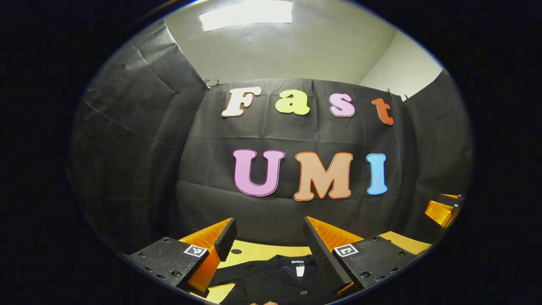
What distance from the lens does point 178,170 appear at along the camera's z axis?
80.4 centimetres

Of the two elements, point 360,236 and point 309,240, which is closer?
point 309,240

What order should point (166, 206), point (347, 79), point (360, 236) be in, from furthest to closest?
point (347, 79), point (166, 206), point (360, 236)

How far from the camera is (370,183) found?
1.995 feet

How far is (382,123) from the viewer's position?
2.136 ft

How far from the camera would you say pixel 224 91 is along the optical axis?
1.03 meters

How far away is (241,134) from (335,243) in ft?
2.70

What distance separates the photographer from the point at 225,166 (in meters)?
0.77

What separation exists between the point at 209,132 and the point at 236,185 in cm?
47.9

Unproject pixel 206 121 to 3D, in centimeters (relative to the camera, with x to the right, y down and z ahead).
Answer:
(-49.6, -28.5, 93.3)

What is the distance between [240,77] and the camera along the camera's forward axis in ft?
7.42

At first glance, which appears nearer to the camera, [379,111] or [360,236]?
[360,236]

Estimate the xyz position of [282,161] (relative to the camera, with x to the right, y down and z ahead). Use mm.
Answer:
(61, 43, 720)

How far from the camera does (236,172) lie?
742 millimetres

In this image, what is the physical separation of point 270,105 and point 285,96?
0.13 metres

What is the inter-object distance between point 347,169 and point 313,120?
0.38 m

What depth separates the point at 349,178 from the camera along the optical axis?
64.4 cm

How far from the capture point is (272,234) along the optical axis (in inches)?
24.12

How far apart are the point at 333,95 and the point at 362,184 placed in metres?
0.68

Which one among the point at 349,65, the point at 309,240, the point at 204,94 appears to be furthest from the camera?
the point at 349,65

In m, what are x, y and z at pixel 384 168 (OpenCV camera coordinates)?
(0.686, 0.098, 0.590)

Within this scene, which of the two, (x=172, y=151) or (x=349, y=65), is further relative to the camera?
(x=349, y=65)

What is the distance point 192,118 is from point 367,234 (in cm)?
158.9
